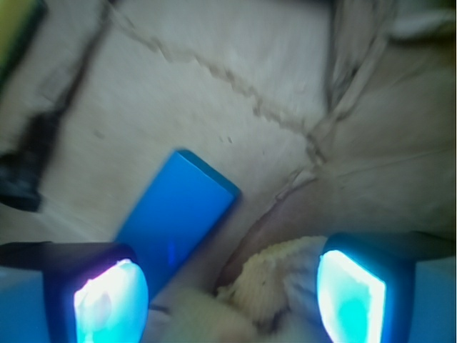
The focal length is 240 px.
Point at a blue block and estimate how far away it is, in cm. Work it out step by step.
Pixel: (188, 196)
Opposite edges: (140, 198), (196, 245)
Apparent size = sqrt((196 - 140)^2 + (245 - 198)^2) = 73 px
Physical size ≈ 2.9 cm
Distance = focal length * physical size / apparent size = 240 * 2.9 / 73 = 9.5 cm
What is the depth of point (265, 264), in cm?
9.8
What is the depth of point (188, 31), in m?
0.096
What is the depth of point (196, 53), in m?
0.096
